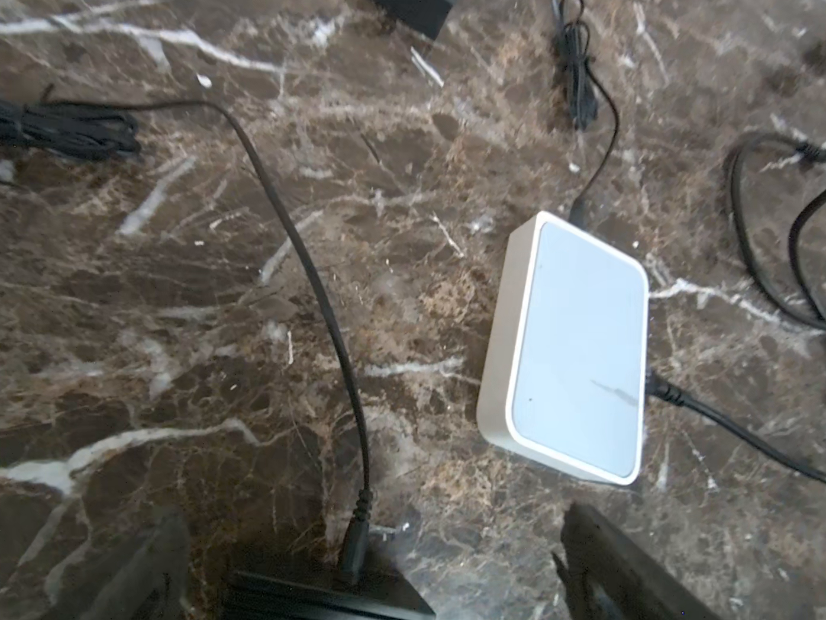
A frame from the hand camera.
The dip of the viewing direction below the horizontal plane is 62°.
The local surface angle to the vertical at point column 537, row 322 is 89°.
